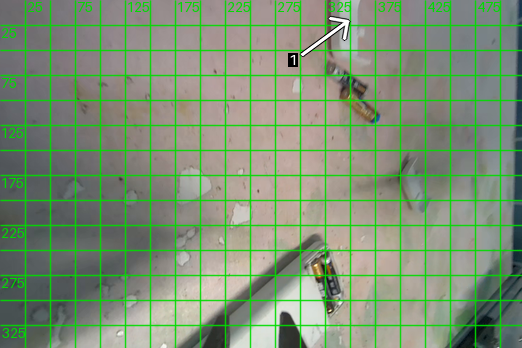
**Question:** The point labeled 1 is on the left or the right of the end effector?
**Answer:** right

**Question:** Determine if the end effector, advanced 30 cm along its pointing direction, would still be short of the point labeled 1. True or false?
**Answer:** false

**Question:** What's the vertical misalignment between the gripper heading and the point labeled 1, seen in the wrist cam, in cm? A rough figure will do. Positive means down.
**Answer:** -11

